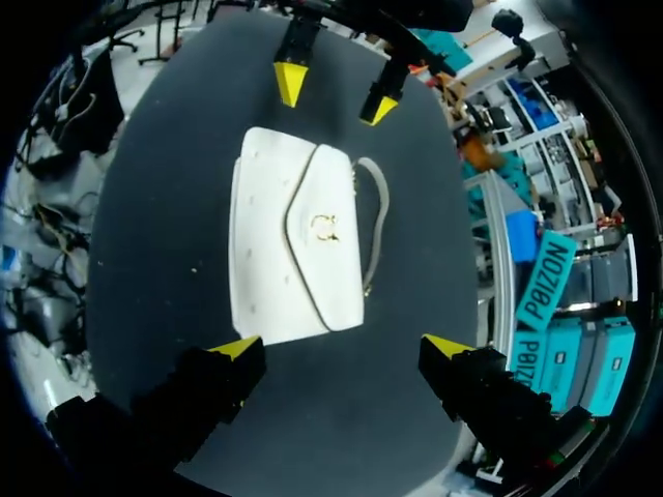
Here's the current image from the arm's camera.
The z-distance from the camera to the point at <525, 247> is 60.5 centimetres.
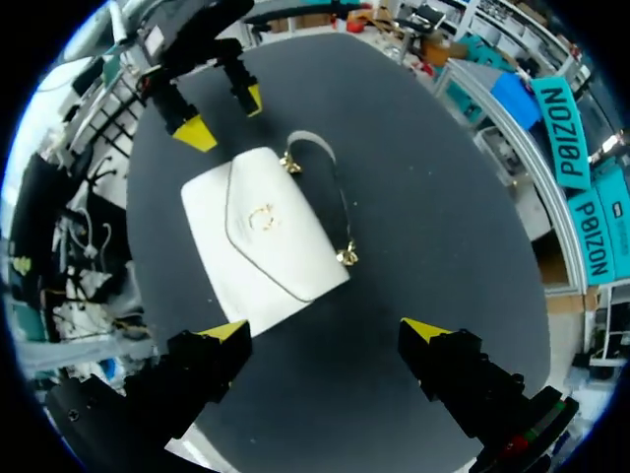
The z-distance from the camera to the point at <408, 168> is 28.6 centimetres.
